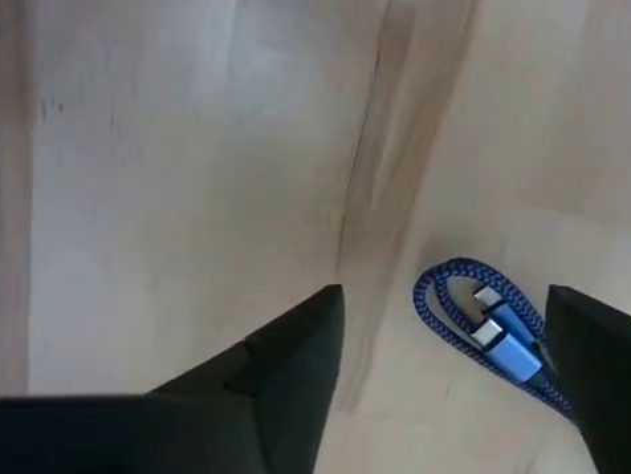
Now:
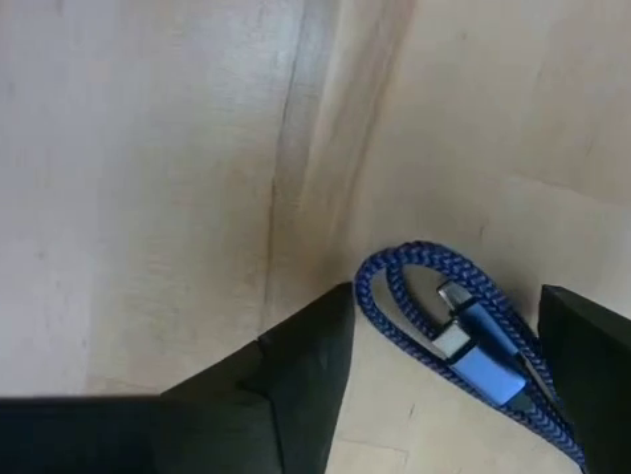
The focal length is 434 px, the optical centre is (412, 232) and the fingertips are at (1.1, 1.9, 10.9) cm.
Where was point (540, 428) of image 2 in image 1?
[551, 399]
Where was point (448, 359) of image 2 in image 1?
[483, 347]
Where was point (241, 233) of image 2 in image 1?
[316, 254]
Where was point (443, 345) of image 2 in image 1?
[479, 337]
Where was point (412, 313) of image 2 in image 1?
[453, 313]
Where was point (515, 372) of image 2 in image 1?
[534, 356]
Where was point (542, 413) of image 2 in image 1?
[554, 388]
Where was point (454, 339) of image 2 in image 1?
[488, 332]
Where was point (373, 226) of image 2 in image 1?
[422, 245]
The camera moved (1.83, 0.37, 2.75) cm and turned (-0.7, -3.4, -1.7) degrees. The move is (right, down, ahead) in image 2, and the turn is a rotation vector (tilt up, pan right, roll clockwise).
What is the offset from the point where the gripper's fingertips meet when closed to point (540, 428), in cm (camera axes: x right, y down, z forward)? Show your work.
In image 1: (551, 399)
Lens distortion: small
Corrected for the turn = (551, 399) rotated by (0.7, 3.4, 1.7) degrees = (574, 401)
Parallax in x = 574 - 540 = 34 px
Pixels from centre = 574 - 412 = 162 px
Depth = (focal length * move right - pixels from centre * move ahead) / parallax = (434 * 1.83 - 162 * 2.75) / 34 = (794.22 - 445.5) / 34 = 348.72 / 34 = 10.3 cm
Right of the camera = (x - centre x) * depth / focal length = (540 - 412) * 10.3 / 434 = 3.0 cm
Down from the camera = (y - centre y) * depth / focal length = (428 - 232) * 10.3 / 434 = 4.7 cm
Offset = (right, down, depth) - fingertips = (3.0, 4.7, 10.3) - (1.1, 1.9, 10.9) = (1.9, 2.8, -0.6) cm
Between the fingers? no
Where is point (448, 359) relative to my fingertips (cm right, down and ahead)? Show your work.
In image 1: (483, 347)
Lens distortion: small
Corrected for the turn = (483, 347) rotated by (0.7, 3.4, 1.7) degrees = (506, 345)
Parallax in x = 506 - 448 = 58 px
Pixels from centre = 506 - 412 = 94 px
Depth = (focal length * move right - pixels from centre * move ahead) / parallax = (434 * 1.83 - 94 * 2.75) / 58 = (794.22 - 258.5) / 58 = 535.72 / 58 = 9.2 cm
Right of the camera = (x - centre x) * depth / focal length = (448 - 412) * 9.2 / 434 = 0.8 cm
Down from the camera = (y - centre y) * depth / focal length = (359 - 232) * 9.2 / 434 = 2.7 cm
Offset = (right, down, depth) - fingertips = (0.8, 2.7, 9.2) - (1.1, 1.9, 10.9) = (-0.3, 0.8, -1.7) cm
Between the fingers? yes
